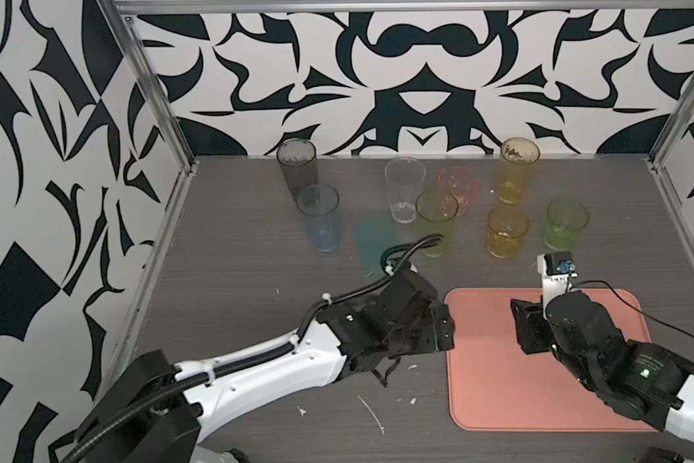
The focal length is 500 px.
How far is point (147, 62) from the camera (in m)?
1.055
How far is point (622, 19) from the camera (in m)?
1.013
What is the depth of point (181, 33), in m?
1.014
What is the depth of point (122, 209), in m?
1.013
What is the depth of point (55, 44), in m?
0.822
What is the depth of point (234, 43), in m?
1.037
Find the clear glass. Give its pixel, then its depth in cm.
(404, 176), 103.1 cm
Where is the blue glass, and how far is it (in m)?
(322, 211), 0.954 m
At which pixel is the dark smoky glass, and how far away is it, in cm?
(297, 158), 111.7 cm
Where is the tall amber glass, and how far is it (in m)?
(516, 163), 1.046 m
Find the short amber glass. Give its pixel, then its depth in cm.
(503, 239), 108.5 cm
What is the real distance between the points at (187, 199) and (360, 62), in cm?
53.5
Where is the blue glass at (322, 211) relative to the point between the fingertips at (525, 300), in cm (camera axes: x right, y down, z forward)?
-35.3, -14.4, 15.0
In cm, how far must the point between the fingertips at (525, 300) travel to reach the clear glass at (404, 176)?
36.8
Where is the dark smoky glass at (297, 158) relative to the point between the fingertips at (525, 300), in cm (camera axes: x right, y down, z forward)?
-43.4, -26.1, 31.3
